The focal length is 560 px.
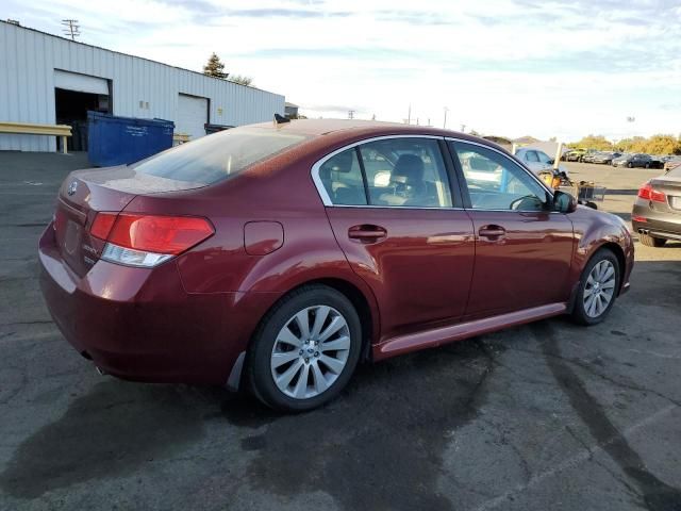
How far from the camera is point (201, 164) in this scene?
323 cm

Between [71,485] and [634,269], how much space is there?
280 inches

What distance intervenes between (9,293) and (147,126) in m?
12.2

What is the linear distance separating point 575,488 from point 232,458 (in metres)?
1.62

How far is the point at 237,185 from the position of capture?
281 centimetres

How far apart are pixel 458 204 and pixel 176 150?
1919 mm

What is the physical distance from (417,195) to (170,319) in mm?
1711

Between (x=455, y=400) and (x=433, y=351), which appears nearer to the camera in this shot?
(x=455, y=400)

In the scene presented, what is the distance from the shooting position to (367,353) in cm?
341

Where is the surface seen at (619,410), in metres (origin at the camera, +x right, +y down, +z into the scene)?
(1.71, 0.95, 3.45)

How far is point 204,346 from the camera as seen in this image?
272 cm

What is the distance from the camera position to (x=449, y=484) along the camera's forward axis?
260 centimetres

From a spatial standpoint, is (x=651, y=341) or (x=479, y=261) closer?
(x=479, y=261)

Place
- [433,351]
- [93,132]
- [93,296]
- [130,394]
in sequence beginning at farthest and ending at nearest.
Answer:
[93,132] > [433,351] > [130,394] > [93,296]

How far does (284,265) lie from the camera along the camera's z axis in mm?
2818

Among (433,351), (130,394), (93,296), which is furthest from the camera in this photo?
(433,351)

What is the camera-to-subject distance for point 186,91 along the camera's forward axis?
1048 inches

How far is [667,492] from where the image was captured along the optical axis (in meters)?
2.65

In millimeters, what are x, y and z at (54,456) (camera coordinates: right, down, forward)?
(-1328, 932, 2615)

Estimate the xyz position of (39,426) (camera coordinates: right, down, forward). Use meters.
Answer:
(-1.52, 0.86, 2.85)

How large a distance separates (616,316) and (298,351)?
366 centimetres

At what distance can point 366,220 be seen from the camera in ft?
10.4

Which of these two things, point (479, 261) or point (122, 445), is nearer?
point (122, 445)
